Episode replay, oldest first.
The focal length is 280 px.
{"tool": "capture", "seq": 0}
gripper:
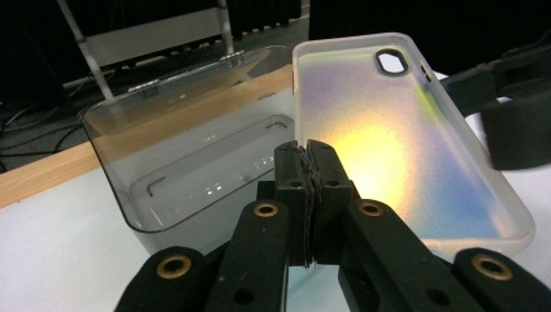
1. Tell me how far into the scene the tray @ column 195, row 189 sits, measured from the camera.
I'd estimate 0.307 meters.
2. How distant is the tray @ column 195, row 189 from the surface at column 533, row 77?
Roughly 0.283 meters.
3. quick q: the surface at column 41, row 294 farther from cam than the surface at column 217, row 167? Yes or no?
no
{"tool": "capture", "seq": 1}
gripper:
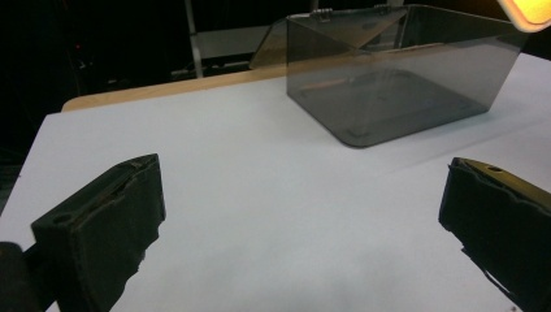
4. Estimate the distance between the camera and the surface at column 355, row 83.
The depth is 0.256 meters.
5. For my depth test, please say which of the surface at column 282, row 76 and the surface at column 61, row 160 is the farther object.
I'd go with the surface at column 282, row 76.
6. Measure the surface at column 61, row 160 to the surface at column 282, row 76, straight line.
My estimate is 0.337 meters.
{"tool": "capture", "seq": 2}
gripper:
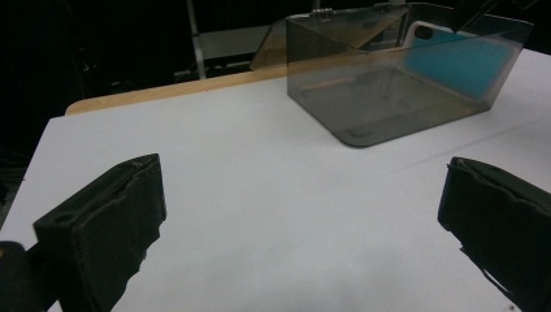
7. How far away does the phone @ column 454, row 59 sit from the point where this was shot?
I'd say 0.273 meters.
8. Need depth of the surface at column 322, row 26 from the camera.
Around 0.379 meters.
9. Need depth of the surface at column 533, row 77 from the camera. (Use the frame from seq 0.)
Looks like 0.141 meters.
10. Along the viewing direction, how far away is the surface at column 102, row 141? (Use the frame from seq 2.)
Somewhere near 0.312 meters.
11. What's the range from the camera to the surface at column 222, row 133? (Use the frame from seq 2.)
Approximately 0.322 meters.
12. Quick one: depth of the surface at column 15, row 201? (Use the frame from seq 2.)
About 0.243 meters.
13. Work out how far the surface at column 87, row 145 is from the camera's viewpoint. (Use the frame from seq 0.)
It's 0.396 meters away.
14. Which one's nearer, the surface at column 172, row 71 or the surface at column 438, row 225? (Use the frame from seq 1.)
The surface at column 438, row 225 is nearer the lens.
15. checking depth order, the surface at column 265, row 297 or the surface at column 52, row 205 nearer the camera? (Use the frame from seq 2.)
Looks like the surface at column 265, row 297.
